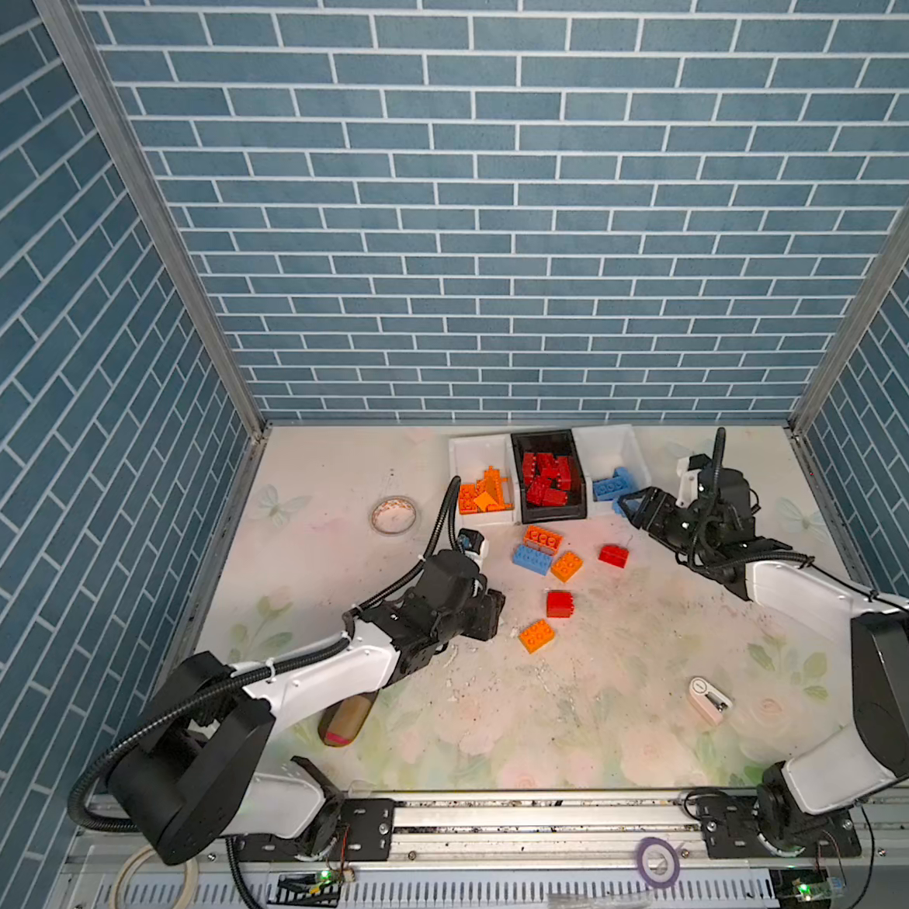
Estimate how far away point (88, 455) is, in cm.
77.1
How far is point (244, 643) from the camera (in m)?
0.923
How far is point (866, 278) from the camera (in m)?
1.008
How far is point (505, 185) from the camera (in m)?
0.879
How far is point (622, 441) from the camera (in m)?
1.140
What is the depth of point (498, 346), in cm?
111.6
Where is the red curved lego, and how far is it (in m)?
(608, 553), 1.020 m
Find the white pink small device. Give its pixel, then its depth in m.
(708, 699), 0.846 m
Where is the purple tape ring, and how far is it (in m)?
(658, 863), 0.731 m
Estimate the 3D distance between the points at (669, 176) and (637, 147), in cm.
7.1
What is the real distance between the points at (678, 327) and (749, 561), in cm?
56.9
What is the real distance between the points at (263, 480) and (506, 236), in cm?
66.3
